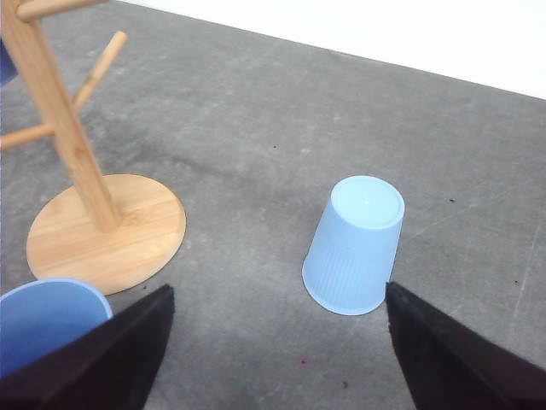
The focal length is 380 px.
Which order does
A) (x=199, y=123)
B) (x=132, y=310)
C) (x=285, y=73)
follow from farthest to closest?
(x=285, y=73), (x=199, y=123), (x=132, y=310)

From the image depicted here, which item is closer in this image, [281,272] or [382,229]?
[382,229]

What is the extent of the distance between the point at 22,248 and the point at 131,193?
11.4 cm

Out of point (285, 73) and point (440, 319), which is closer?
point (440, 319)

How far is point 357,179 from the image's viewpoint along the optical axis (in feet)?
1.021

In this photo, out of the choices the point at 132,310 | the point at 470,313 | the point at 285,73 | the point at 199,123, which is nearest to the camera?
the point at 132,310

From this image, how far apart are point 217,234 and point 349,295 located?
151 millimetres

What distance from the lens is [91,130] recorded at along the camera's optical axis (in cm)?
50.7

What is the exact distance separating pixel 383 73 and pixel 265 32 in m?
0.234

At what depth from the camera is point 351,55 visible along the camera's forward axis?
67.4 cm

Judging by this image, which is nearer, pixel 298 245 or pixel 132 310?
pixel 132 310

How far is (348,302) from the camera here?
33.5cm

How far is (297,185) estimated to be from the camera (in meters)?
0.456

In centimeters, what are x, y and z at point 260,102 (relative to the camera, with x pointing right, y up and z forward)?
(-2.9, 15.0, 56.9)

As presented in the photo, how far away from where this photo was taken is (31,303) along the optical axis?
243 millimetres

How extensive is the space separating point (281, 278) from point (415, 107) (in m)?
0.360

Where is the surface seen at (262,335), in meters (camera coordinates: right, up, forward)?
(-0.016, -0.113, 0.333)

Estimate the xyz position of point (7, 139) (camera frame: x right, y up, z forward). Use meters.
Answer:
(-0.178, 0.042, 0.252)

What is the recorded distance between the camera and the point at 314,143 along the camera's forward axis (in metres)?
0.510

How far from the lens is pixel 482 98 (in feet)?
1.968

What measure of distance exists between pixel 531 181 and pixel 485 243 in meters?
0.136

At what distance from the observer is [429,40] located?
2.033ft

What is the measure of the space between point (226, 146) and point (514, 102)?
1.478 ft
